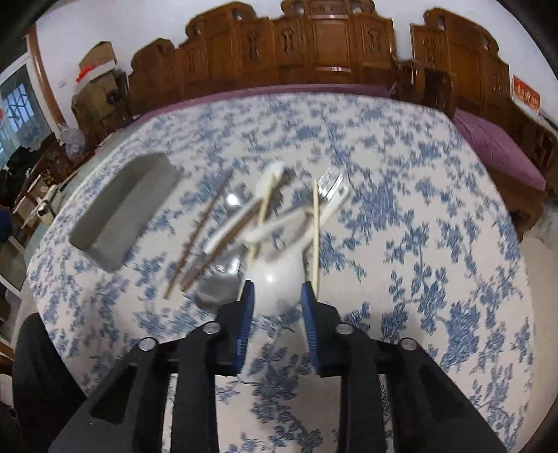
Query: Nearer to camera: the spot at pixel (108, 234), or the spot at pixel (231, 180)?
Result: It's the spot at pixel (108, 234).
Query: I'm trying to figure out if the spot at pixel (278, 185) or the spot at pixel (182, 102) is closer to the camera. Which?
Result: The spot at pixel (278, 185), it seems.
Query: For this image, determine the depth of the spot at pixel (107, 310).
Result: It's roughly 19.8 centimeters from the lens.
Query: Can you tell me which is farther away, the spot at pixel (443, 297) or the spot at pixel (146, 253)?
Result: The spot at pixel (146, 253) is farther.
